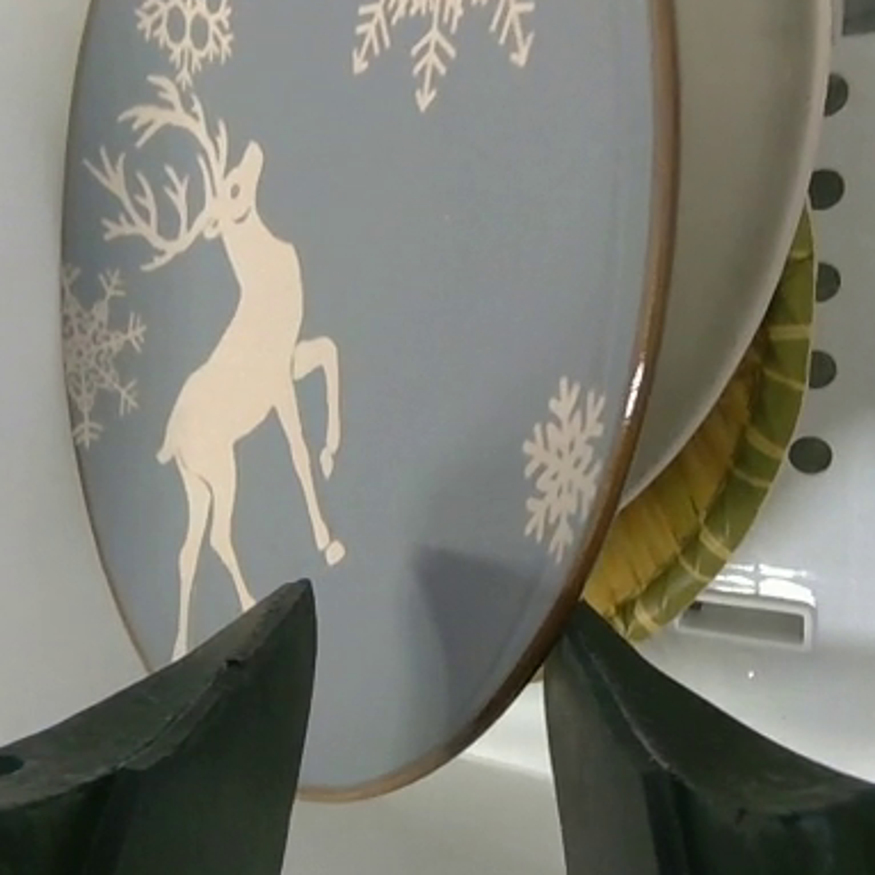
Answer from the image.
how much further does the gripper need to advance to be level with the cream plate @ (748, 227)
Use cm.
3.7 centimetres.
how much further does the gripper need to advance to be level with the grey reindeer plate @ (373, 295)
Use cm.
4.7 centimetres.
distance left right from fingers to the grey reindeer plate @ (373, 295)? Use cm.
Left 1.0 centimetres.
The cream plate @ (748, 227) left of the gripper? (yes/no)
No.
